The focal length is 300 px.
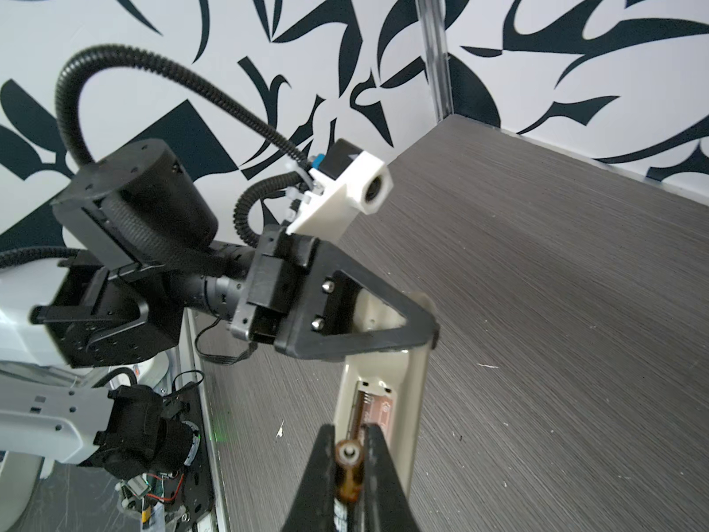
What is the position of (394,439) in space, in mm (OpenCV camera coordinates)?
(20, 85, 156)

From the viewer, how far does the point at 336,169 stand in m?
0.21

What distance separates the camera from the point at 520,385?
1.132ft

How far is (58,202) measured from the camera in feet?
0.52

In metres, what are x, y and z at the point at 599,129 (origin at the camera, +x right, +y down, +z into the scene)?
(0.383, -0.201, 0.478)

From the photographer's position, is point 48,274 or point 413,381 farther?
point 48,274

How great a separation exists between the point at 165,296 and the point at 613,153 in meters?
0.64

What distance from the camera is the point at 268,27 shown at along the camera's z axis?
49.7 centimetres

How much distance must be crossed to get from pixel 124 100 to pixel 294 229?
458mm

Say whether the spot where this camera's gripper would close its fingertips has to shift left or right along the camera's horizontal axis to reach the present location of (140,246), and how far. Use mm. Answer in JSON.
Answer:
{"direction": "left", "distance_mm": 120}

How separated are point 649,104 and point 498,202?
0.21 m

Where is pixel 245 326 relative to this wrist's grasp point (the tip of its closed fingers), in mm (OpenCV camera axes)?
(-56, -21, 65)

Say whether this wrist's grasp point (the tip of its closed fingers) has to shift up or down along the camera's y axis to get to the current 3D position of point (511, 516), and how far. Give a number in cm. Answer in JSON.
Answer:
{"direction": "down", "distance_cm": 17.4}

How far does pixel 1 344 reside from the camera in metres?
0.20

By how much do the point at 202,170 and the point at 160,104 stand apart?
11.4 cm

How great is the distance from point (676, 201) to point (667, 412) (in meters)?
0.27

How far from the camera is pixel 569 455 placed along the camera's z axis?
297 mm

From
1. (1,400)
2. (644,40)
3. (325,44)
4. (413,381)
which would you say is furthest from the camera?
(325,44)

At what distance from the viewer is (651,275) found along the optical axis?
14.23 inches

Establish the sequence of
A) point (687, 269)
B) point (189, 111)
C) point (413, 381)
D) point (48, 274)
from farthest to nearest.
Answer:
point (189, 111) > point (687, 269) > point (48, 274) > point (413, 381)

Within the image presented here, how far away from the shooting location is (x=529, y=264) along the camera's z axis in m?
0.42

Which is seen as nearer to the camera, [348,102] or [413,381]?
[413,381]

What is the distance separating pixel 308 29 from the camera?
20.74 inches

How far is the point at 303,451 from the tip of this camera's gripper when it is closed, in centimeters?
35.5

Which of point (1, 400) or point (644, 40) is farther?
point (644, 40)

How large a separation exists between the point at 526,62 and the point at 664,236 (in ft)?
1.09

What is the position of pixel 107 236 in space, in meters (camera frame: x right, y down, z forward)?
(-0.143, -0.016, 0.169)
